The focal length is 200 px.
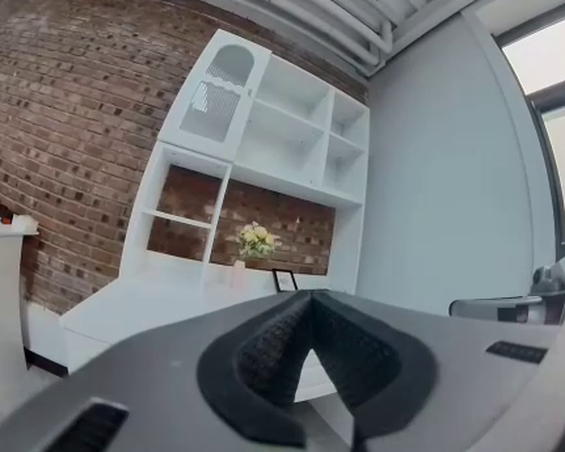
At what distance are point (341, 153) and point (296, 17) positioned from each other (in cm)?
106.5

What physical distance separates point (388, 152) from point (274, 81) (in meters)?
0.910

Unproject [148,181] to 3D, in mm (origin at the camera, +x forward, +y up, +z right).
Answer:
(612, 137, -463)

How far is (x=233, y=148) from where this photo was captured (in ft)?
2.320

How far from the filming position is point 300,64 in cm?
118.1

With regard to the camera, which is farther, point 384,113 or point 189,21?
point 384,113

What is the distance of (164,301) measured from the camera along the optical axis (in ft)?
1.784

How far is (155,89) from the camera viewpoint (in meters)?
0.832

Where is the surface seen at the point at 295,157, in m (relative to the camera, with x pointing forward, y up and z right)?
(1.078, 0.388, 0.071)

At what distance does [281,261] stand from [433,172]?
1004 mm

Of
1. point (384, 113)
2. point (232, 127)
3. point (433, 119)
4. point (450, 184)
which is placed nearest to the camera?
point (232, 127)

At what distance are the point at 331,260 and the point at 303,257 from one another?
0.164 metres

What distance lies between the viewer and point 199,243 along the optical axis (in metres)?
0.963

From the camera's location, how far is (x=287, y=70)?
0.842 meters

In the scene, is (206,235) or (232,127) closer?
(232,127)

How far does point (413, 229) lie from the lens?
977mm

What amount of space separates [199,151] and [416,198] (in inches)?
44.37

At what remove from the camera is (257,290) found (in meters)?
0.913

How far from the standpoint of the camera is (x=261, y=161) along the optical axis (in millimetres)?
998

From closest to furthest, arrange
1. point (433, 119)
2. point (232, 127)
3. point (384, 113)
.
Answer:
point (232, 127) < point (433, 119) < point (384, 113)

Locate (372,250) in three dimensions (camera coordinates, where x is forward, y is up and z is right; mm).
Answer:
(1237, -179, 591)

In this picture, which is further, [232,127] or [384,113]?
[384,113]

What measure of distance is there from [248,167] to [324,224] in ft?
2.240
